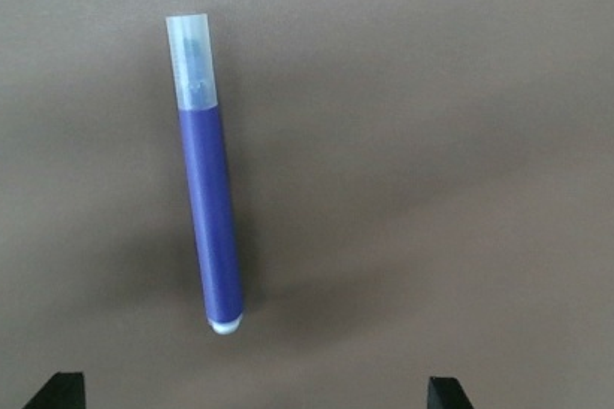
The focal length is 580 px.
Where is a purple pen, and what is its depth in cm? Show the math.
Pixel: (188, 33)
Endpoints: (186, 16), (228, 332)
Apparent span = √((228 − 186)² + (332 − 16)²) = 319 px
Physical span ≈ 13.0 cm
Distance = focal length × physical span / apparent span = 580 × 13.0 / 319 = 23.6 cm
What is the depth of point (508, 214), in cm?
26.1
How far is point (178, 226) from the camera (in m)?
0.242
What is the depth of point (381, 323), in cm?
26.7
